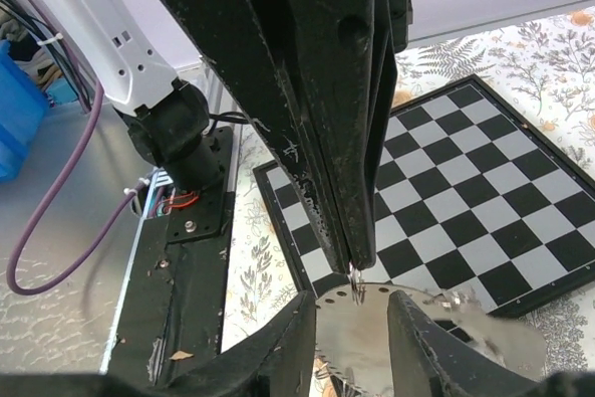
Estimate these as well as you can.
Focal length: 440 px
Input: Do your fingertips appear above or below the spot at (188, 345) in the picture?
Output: above
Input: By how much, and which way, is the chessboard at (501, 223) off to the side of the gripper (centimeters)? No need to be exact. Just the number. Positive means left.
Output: -15
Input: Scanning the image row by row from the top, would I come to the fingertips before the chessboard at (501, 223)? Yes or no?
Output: no
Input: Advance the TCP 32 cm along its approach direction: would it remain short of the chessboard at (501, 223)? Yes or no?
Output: no
